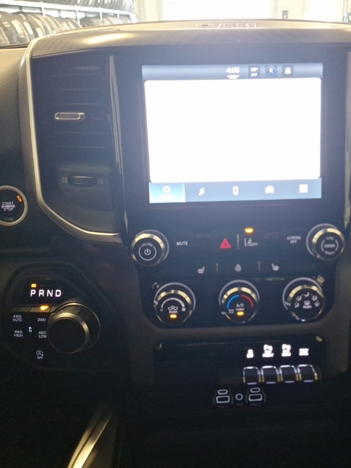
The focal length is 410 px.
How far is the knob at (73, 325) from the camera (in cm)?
45.6
